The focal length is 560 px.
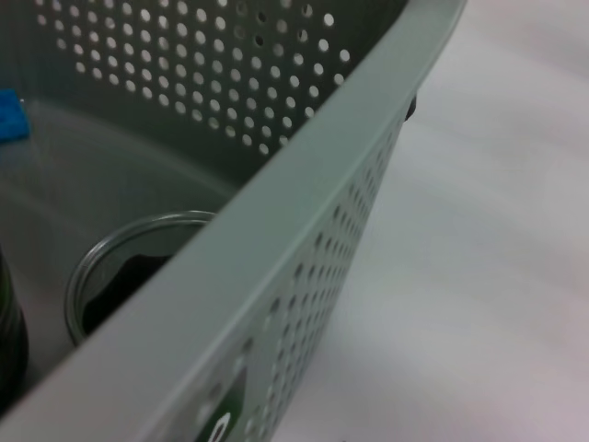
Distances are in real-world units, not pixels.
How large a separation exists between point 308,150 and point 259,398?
0.073m

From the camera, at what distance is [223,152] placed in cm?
28.6

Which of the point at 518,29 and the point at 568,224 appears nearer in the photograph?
the point at 568,224

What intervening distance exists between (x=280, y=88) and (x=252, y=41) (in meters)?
0.023

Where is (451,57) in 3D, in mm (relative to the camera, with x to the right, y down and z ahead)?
(128, -132, 444)

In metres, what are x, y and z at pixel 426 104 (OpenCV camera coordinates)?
(0.095, -0.083, 0.389)

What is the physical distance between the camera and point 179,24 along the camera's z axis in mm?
256

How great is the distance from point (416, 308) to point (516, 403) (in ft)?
0.185

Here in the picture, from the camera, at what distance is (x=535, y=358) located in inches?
9.82

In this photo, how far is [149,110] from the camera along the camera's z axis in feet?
0.965

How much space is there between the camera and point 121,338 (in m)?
0.050

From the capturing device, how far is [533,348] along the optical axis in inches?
9.98

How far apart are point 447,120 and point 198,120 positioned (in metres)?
0.181

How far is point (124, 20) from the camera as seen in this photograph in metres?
0.268

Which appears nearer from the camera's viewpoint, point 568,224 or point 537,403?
point 537,403

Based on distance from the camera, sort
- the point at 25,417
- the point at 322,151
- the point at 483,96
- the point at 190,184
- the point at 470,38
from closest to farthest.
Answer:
1. the point at 25,417
2. the point at 322,151
3. the point at 190,184
4. the point at 483,96
5. the point at 470,38

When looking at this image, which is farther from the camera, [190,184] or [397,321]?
[190,184]

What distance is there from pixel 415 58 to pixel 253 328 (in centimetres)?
5.4

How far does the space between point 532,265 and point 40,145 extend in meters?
0.263

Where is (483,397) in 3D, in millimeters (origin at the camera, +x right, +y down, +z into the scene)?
(80, 71, 232)

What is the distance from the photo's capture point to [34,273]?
0.242 m

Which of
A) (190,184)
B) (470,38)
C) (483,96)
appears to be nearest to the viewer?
(190,184)

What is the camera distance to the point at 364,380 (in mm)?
230
